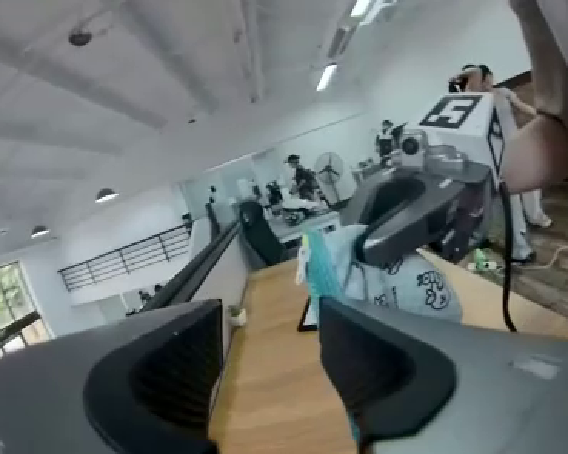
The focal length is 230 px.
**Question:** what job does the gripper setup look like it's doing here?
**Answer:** It looks like handheld grippers are being used to handle a piece of printed fabric over a wooden table.

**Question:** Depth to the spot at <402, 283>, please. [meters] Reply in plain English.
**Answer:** It's roughly 0.17m from the lens.

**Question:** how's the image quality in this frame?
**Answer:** a bit soft and blurry

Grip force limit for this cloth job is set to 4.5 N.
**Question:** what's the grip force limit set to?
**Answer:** The grip force limit is set to 4.5 N.

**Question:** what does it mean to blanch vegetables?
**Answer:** boil briefly, then chill in ice water

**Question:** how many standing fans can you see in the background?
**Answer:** one

